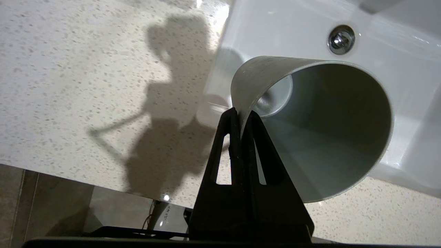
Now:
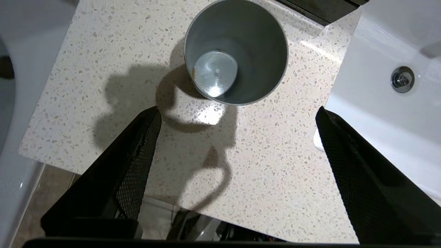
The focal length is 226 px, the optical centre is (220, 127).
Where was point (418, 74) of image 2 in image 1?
[359, 33]
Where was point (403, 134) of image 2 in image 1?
hidden
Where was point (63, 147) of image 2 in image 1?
out of view
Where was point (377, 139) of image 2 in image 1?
hidden
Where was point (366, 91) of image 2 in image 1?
[298, 56]
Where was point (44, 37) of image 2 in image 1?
out of view
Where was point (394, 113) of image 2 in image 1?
hidden
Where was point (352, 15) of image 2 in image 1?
out of view
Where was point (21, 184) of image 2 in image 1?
out of view
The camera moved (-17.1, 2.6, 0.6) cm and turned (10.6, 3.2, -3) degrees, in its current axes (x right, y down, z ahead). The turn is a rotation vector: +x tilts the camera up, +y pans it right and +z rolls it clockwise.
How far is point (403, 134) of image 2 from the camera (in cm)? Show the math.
In image 1: hidden, so can't triangulate
Depth ~ 48.7 cm
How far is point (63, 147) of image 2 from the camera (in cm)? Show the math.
In image 1: out of view, so can't triangulate
Depth ~ 24.8 cm
